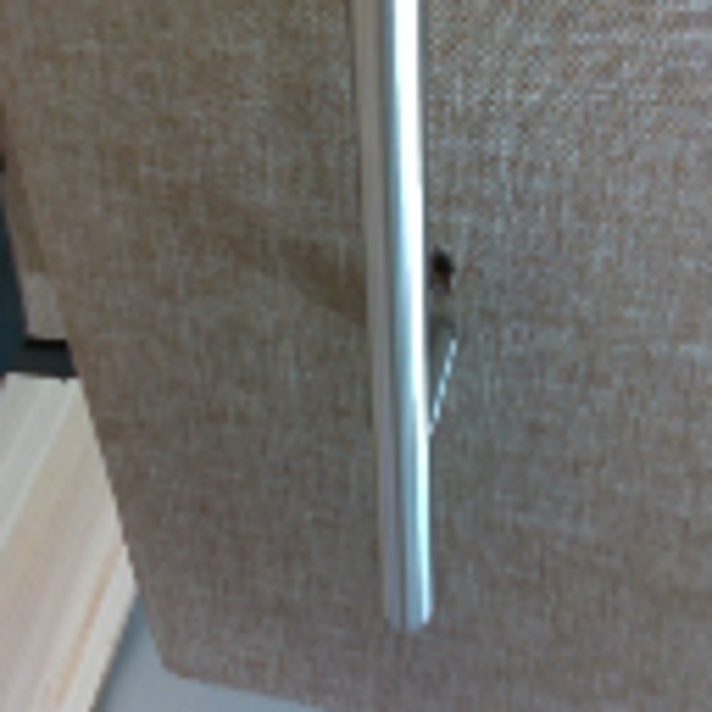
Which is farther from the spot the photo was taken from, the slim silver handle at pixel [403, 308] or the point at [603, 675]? The point at [603, 675]
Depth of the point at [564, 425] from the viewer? Approximately 16.4 centimeters
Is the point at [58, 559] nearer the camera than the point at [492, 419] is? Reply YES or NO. NO
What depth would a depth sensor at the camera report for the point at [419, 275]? Approximately 12.3 centimeters
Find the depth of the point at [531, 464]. Approximately 17.1 centimeters
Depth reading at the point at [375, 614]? Approximately 21.0 centimeters
